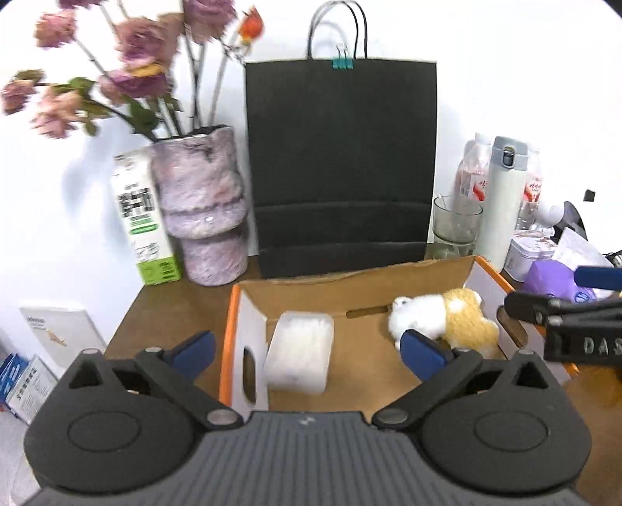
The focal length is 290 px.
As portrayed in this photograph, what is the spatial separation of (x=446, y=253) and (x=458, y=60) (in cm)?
34.5

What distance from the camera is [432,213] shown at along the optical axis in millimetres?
448

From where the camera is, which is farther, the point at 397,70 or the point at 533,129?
the point at 533,129

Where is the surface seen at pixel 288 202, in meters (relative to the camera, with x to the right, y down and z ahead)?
(-0.029, -0.079, 0.392)

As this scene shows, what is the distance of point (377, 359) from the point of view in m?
0.315

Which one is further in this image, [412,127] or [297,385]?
[412,127]

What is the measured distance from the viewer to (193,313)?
1.315 ft

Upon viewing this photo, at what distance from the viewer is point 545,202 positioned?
44.6 cm

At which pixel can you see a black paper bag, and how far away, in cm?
(342, 163), 36.6 cm

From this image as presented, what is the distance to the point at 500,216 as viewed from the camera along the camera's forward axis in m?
0.383

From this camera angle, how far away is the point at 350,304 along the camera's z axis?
0.375 metres

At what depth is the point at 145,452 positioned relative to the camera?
4.2 centimetres

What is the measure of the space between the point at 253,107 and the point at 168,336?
32.4 centimetres

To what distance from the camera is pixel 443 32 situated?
33.7 cm

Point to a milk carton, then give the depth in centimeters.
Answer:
(142, 218), 40.3 centimeters

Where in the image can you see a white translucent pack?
[299,356]

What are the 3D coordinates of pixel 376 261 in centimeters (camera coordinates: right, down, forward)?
(10.3, 0.1, 43.6)

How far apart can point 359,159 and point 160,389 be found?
0.355 metres

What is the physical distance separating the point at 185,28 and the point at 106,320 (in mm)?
748

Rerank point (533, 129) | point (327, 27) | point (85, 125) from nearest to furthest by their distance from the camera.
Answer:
point (85, 125), point (327, 27), point (533, 129)
